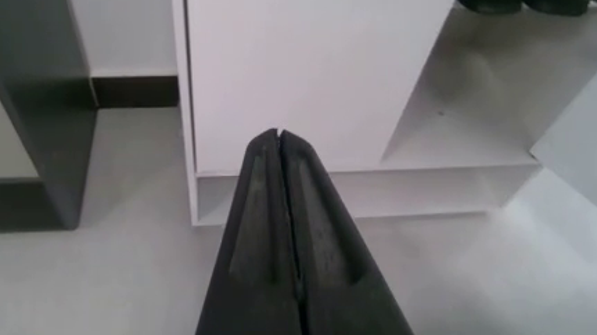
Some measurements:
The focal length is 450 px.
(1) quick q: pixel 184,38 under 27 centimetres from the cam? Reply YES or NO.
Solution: NO
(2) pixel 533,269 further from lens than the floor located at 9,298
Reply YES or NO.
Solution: YES
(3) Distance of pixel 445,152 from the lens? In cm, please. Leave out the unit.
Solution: 66.4
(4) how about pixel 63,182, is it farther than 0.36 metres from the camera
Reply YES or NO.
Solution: YES
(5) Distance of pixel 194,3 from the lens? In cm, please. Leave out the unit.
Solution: 39.3
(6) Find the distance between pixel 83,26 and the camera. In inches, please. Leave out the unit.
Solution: 27.2
